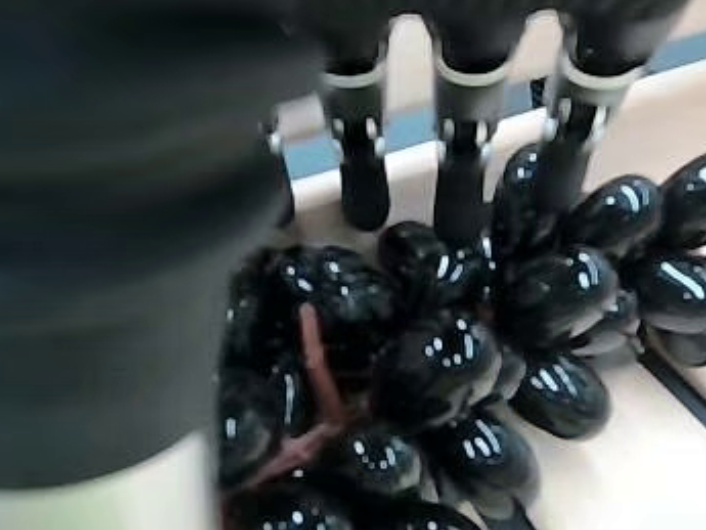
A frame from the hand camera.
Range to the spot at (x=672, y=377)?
205 millimetres
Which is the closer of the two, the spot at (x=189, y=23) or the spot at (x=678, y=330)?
The spot at (x=189, y=23)
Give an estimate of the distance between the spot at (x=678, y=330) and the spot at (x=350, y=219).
99 millimetres
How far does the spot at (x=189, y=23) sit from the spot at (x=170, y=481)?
44 millimetres
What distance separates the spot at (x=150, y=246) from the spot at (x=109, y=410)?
17 millimetres
